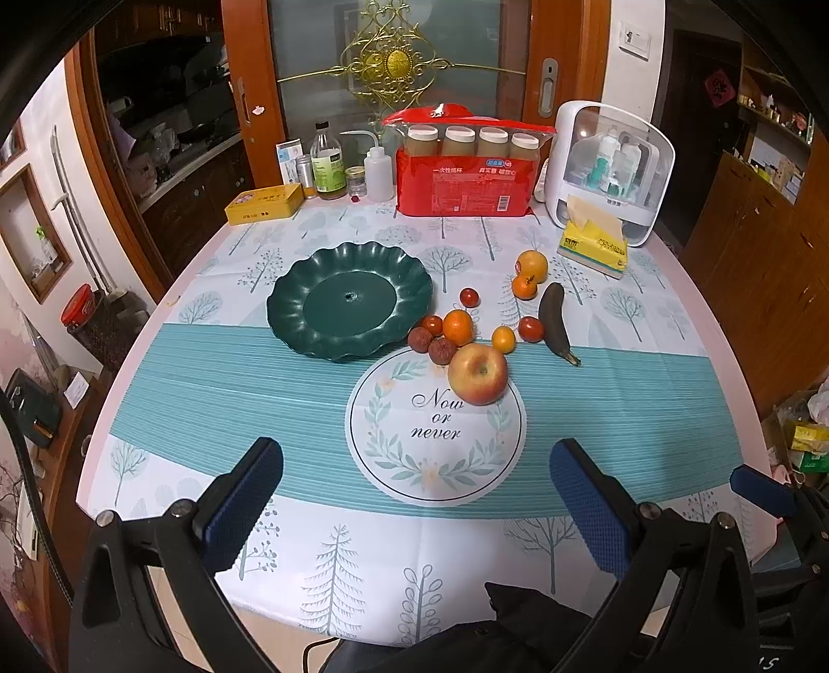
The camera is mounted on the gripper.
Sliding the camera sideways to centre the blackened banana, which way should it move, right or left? right
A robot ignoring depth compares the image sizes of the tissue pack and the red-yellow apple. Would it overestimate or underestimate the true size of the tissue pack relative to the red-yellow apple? underestimate
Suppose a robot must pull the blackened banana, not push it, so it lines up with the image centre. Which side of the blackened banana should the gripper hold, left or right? left
